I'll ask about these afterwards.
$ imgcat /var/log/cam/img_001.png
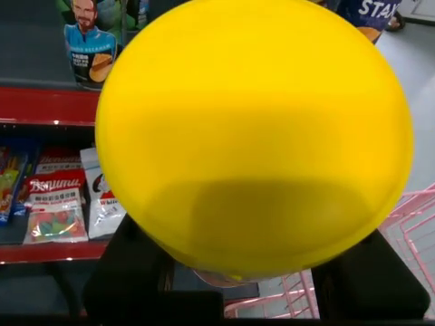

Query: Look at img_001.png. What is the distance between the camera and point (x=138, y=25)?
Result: 443mm
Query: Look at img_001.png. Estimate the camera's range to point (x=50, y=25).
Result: 427mm
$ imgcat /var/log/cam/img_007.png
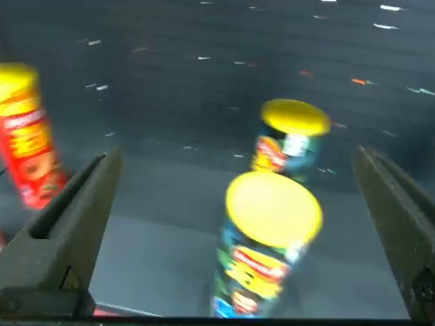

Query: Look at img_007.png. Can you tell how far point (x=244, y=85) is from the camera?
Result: 468mm
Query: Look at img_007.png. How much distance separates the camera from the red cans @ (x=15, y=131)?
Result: 370mm
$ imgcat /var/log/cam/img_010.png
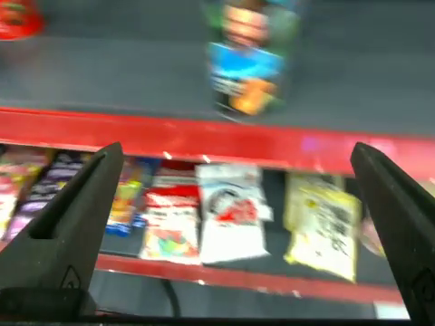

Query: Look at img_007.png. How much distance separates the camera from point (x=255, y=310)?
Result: 285mm
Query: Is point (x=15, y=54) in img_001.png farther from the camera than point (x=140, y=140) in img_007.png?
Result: No
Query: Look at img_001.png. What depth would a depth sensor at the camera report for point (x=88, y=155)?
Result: 721mm
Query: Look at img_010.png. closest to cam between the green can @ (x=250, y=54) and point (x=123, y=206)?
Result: The green can @ (x=250, y=54)
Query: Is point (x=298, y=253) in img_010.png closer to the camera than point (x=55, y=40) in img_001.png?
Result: No
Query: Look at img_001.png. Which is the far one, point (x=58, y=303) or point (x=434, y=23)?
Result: Point (x=434, y=23)
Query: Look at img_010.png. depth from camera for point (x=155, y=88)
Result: 321mm
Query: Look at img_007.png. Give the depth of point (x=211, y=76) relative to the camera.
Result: 468mm
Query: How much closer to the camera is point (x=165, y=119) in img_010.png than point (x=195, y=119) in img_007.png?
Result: 226mm
